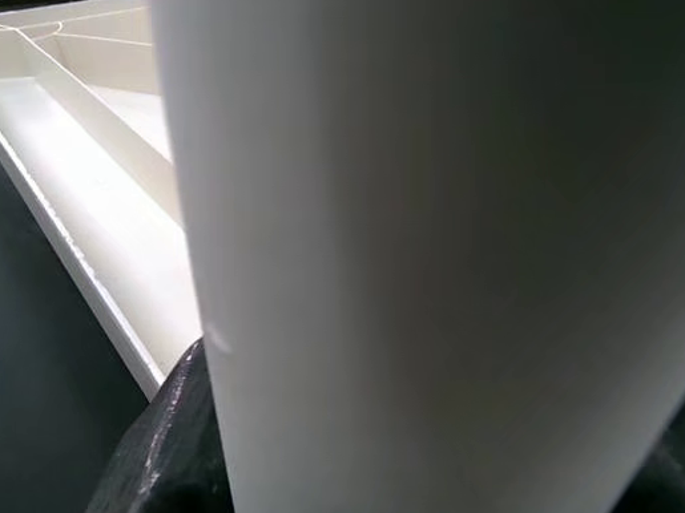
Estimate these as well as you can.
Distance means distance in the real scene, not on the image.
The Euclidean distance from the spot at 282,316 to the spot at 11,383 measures 15.5 centimeters.
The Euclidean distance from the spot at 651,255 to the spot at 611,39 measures 2.0 centimeters.
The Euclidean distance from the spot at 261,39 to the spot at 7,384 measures 17.1 centimeters.
